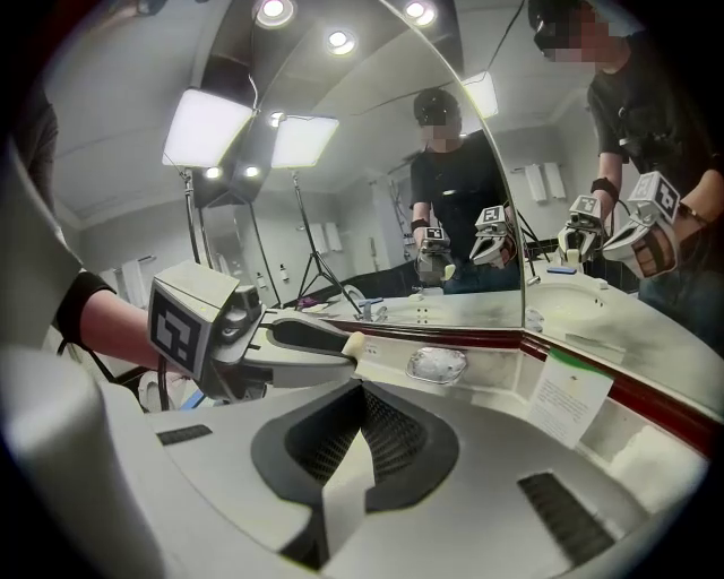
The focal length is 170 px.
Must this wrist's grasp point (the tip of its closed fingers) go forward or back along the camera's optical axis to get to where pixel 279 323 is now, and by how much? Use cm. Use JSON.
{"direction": "forward", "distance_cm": 6.9}

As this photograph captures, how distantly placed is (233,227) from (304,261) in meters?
0.816

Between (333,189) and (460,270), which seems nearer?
(460,270)

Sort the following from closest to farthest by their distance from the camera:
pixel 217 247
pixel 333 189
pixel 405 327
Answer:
pixel 405 327, pixel 217 247, pixel 333 189

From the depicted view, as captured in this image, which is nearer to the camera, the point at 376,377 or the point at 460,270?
the point at 376,377

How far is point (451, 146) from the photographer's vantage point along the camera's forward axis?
1.981 ft

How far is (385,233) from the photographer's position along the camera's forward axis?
2.039 metres

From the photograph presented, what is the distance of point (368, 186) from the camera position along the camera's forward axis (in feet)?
6.177

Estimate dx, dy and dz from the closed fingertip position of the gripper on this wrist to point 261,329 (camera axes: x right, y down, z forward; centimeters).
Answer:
(-9.3, -1.7, 4.3)

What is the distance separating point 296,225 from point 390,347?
1.807 meters

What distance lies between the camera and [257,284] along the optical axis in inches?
59.41

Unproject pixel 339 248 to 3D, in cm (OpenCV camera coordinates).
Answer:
(-32.1, -58.0, 215.7)

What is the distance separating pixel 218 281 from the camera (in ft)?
0.430

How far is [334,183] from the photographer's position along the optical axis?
2.019 metres

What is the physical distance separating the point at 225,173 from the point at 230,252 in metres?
0.781

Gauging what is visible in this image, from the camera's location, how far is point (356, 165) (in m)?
1.761

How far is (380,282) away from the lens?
2.213 m

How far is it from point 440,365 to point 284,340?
0.256 m

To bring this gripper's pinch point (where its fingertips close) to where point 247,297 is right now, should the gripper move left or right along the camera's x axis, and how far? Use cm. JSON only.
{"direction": "left", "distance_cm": 10.8}

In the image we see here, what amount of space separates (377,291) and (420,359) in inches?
77.74

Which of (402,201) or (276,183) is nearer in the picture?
(276,183)

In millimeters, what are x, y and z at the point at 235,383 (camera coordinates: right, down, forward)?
(-112, 80, 117)

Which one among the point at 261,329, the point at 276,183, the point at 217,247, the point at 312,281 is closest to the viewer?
the point at 261,329

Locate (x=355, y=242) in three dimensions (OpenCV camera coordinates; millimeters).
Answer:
(-117, -669, 2206)

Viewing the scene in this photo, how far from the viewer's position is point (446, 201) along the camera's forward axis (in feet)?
2.401

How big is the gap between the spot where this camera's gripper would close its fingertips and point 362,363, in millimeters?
415

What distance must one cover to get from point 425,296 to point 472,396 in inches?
29.52
